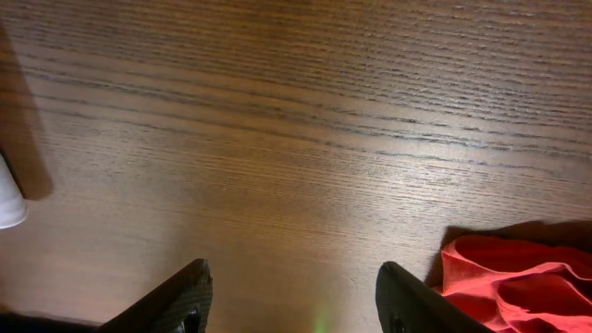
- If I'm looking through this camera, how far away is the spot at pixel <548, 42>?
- 11.4 centimetres.
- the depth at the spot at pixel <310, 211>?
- 18.9 centimetres.
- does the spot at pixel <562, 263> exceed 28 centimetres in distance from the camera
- No.
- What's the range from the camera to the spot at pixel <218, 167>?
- 17.4 centimetres.
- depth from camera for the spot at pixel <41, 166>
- 19.2 centimetres.
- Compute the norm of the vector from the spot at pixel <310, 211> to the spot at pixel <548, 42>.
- 13.8 centimetres.
